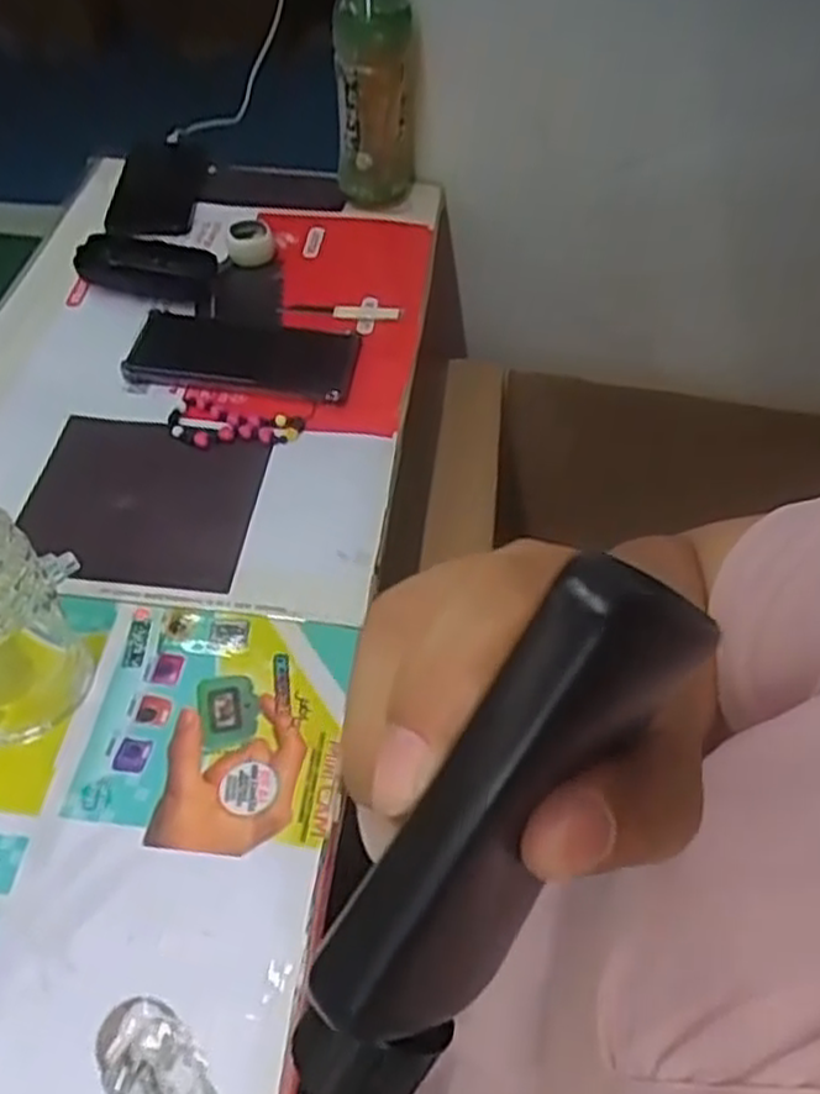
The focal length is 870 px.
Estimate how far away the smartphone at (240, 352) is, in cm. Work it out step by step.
Edge pixels: (133, 346), (356, 368)
Real size parallel to the image plane ≈ 16.7 cm
Size in the image = √((356 - 133)² + (368 - 346)²) = 224 px
Distance from the camera = focal length · real size / size in the image = 870 · 16.7 / 224 = 64.9 cm
